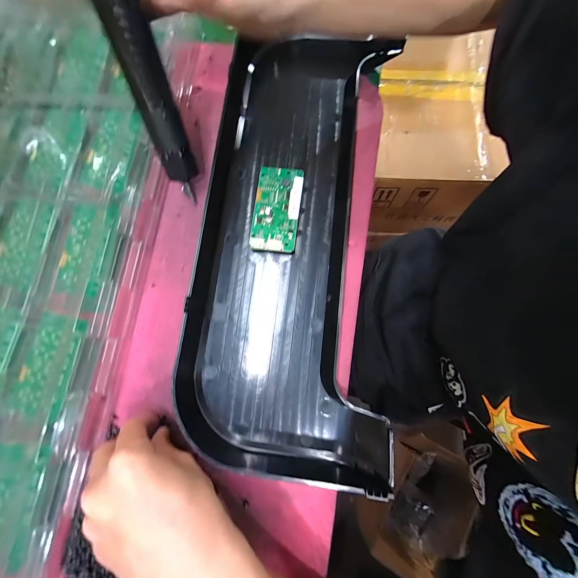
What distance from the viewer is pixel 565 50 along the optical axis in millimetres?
209

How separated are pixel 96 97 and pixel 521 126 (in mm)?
444

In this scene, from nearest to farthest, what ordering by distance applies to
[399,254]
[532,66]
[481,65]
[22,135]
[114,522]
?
[114,522] → [532,66] → [22,135] → [399,254] → [481,65]

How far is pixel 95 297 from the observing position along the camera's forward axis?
0.871 feet

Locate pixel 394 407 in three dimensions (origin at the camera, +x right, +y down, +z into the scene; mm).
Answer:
(178, 199, 438)

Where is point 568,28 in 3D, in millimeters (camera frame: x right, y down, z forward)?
(214, -200, 200)

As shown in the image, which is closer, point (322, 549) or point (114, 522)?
point (114, 522)

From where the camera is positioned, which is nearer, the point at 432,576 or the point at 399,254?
the point at 399,254

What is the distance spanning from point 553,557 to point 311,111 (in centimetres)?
46.6

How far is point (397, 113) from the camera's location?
1.911 ft

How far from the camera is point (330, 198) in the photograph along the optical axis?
0.287m

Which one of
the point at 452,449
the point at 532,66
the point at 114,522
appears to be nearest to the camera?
the point at 114,522

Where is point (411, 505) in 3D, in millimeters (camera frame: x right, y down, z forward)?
(376, 664, 799)

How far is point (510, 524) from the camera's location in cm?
21.3

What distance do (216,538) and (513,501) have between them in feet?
0.793

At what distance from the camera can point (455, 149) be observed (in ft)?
1.853

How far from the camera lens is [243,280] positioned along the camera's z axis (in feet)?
0.910

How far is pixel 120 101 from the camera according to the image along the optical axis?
0.287 metres

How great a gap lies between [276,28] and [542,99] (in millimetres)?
244

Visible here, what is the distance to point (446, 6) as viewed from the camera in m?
0.230

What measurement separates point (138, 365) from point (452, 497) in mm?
1004

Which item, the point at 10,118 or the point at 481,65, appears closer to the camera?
the point at 10,118

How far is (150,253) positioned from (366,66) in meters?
0.329
